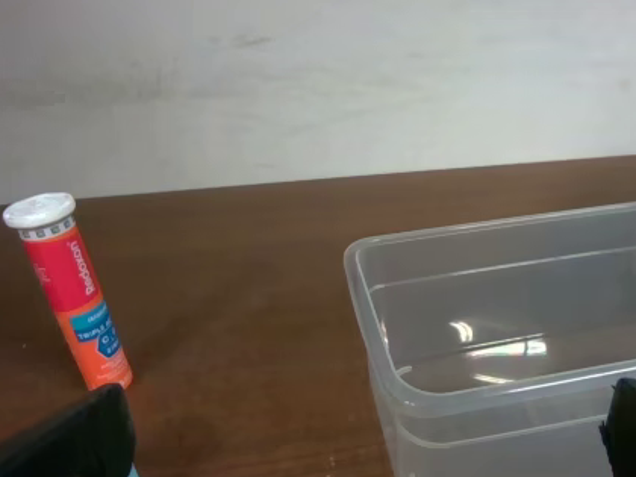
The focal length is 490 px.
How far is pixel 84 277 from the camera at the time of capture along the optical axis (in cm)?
30.0

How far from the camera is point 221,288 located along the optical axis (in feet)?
1.461

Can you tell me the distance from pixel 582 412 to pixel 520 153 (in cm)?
49.2

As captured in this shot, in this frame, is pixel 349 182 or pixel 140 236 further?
pixel 349 182

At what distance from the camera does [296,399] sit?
0.325m

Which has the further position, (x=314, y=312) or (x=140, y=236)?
(x=140, y=236)

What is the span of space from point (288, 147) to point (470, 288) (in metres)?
0.364

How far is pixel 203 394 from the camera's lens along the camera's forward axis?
1.108 feet

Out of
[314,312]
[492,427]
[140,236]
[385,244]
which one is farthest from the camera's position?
[140,236]

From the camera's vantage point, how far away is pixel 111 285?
1.529ft

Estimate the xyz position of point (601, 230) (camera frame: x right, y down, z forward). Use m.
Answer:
(0.188, -0.005, 0.306)

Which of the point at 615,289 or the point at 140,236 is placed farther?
the point at 140,236

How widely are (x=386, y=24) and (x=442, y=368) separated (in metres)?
0.401

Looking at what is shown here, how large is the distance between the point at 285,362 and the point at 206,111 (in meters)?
0.358

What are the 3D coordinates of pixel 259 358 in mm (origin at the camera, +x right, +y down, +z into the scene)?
(-41, 86, 362)

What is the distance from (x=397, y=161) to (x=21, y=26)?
441 mm

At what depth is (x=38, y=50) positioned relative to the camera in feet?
1.858

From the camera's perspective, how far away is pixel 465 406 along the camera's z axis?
19.1 cm

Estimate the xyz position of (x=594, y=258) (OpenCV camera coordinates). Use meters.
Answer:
(0.189, 0.014, 0.315)

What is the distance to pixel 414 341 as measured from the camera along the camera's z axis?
33.3cm

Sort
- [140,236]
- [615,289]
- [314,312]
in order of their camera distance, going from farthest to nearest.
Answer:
[140,236]
[314,312]
[615,289]

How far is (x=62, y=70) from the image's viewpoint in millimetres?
576

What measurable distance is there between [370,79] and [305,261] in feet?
0.821
